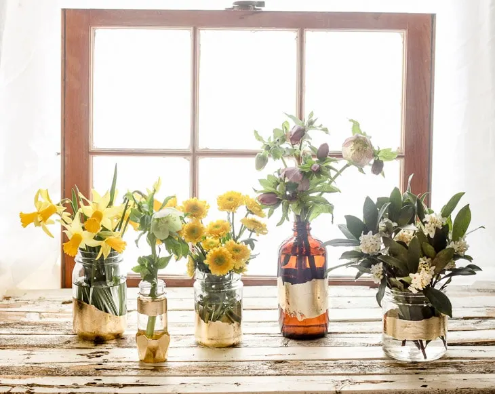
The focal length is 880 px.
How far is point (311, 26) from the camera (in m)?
1.567
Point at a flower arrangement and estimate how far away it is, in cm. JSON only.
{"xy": [409, 260], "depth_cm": 121.8}
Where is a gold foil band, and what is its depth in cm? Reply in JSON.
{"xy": [415, 328], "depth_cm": 122.3}
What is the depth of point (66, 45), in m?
1.555
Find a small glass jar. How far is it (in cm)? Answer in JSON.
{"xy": [99, 296], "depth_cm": 128.4}
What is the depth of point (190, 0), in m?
1.549
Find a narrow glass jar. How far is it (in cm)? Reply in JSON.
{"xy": [303, 285], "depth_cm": 129.9}
